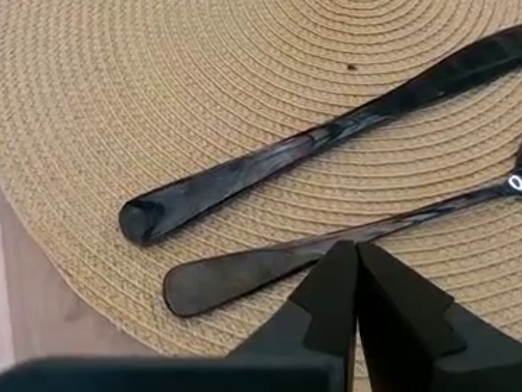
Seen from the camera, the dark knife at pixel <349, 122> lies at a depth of 0.17 m.
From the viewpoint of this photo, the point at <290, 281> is 0.16 m away.
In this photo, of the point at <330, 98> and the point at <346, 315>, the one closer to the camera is the point at <346, 315>.
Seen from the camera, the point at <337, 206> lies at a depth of 0.16 m.
